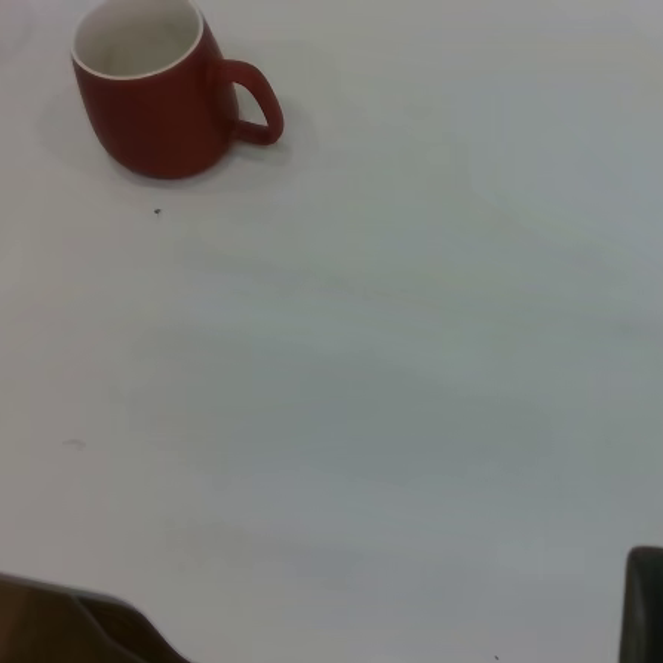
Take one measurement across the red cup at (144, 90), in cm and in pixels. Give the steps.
Real span ~ 9.0 cm
Edge pixels: (88, 114), (223, 57)
Span in the image = sqrt((223 - 88)**2 + (114 - 57)**2) = 147 px
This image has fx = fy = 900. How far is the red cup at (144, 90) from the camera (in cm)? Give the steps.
Distance from the camera = focal length * real span / span in the image = 900 * 9.0 / 147 = 55.1 cm
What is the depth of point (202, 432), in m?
0.51
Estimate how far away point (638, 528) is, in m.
0.47
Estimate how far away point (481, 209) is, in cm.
57.9
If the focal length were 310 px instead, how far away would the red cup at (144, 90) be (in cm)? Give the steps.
Distance from the camera = focal length * real span / span in the image = 310 * 9.0 / 147 = 19.0 cm
